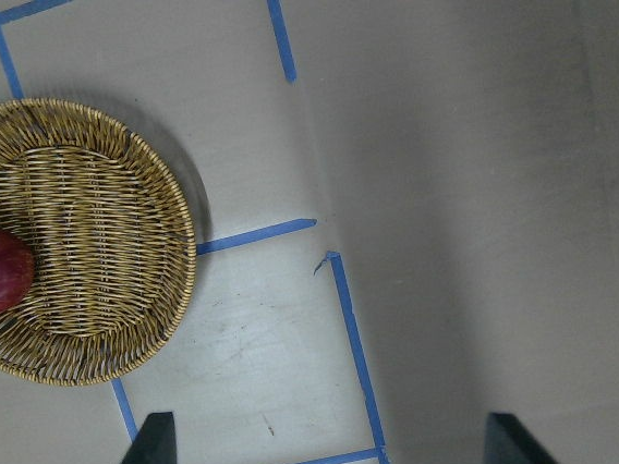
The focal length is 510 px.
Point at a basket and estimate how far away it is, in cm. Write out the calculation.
Pixel: (89, 229)
Edges: (61, 99), (61, 385)
Apparent size = 385 - 99 = 286 px
Physical size ≈ 25.2 cm
Depth = focal length * physical size / apparent size = 510 * 25.2 / 286 = 44.9 cm
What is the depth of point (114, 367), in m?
0.464
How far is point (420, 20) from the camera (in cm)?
41.5
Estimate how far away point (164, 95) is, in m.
0.442
